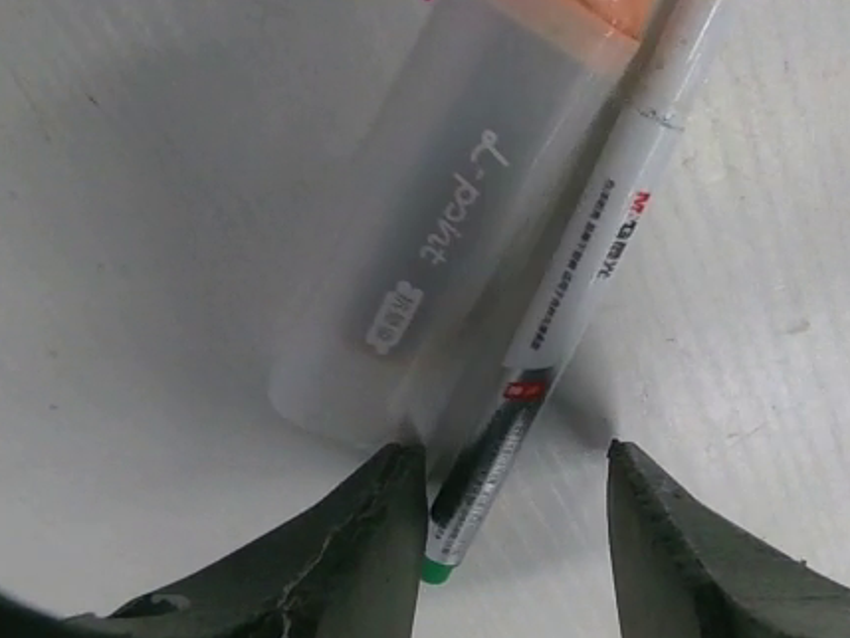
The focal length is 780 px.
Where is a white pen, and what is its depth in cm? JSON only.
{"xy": [638, 151], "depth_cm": 12.2}
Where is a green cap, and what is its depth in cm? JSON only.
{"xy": [436, 573], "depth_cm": 16.0}
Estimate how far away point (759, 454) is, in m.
0.159
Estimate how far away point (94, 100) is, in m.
0.110
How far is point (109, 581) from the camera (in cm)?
16.3
